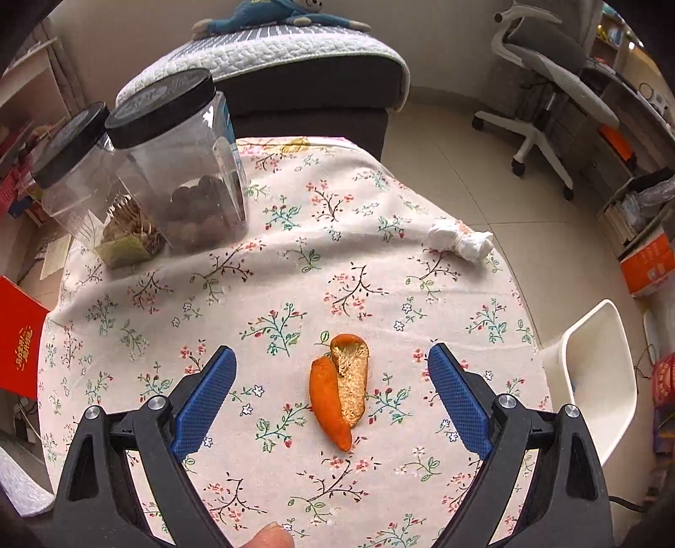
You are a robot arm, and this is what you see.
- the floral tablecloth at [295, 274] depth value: 233 millimeters
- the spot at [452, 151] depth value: 783 millimeters
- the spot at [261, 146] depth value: 303 millimeters
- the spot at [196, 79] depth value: 125 millimeters
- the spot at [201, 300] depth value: 217 millimeters
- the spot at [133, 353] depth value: 186 millimeters
